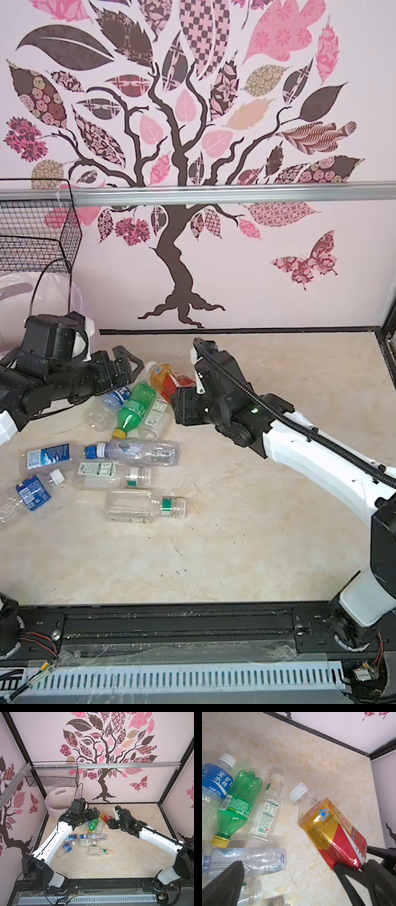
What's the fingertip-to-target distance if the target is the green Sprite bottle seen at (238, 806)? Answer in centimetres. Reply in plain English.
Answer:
My estimate: 21.8 centimetres.
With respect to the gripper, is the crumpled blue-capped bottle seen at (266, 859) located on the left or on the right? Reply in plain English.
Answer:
Left, that's it.
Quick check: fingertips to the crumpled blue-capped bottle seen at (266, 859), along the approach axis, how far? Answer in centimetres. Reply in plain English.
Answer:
Roughly 13.5 centimetres ahead of the tips.
